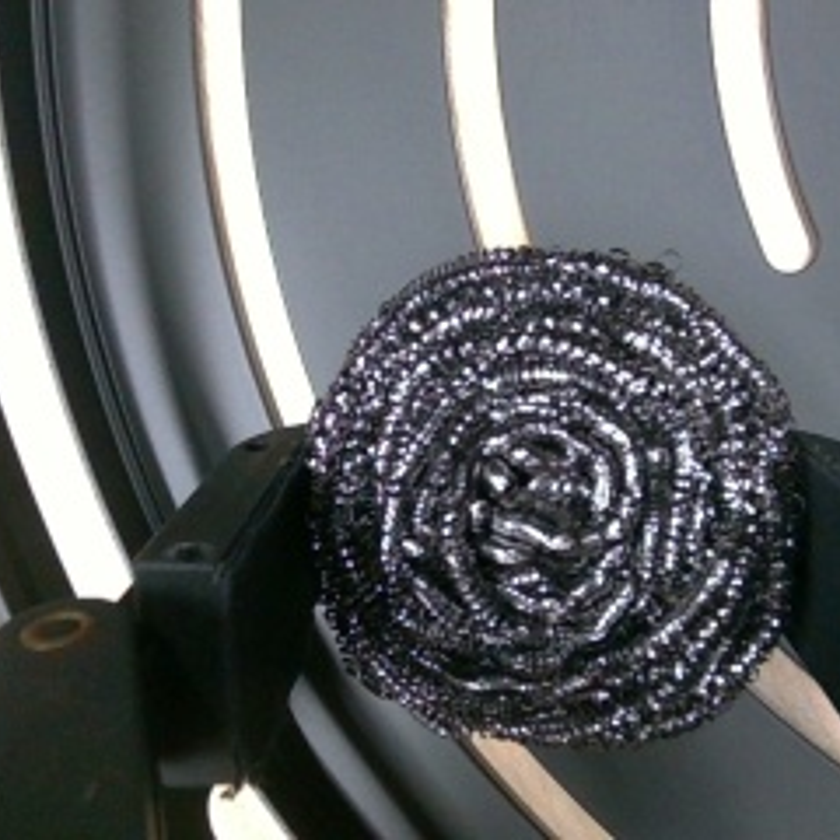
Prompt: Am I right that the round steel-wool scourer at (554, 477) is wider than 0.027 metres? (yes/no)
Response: yes

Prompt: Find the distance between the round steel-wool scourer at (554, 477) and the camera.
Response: 0.069 metres

